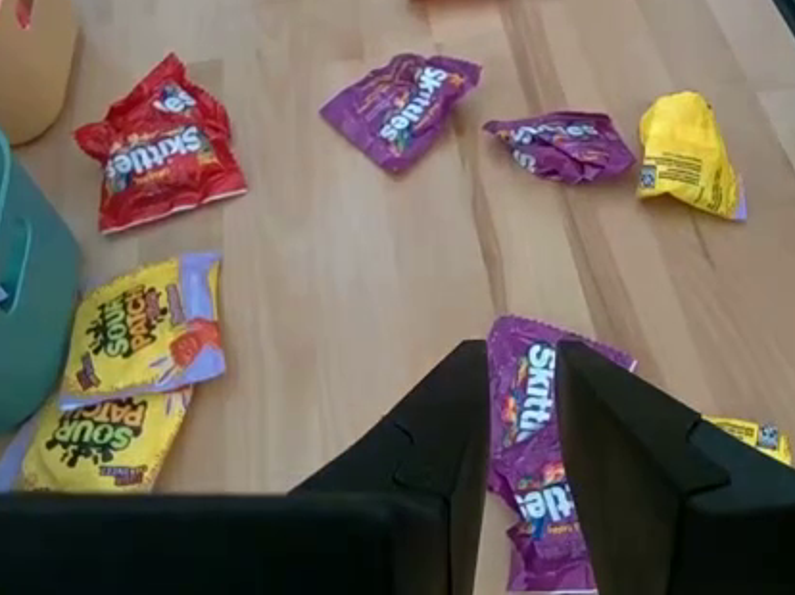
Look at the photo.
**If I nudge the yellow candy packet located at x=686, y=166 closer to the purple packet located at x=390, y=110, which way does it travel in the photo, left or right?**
left

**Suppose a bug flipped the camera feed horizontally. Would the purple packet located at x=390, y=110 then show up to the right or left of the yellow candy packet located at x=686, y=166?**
right

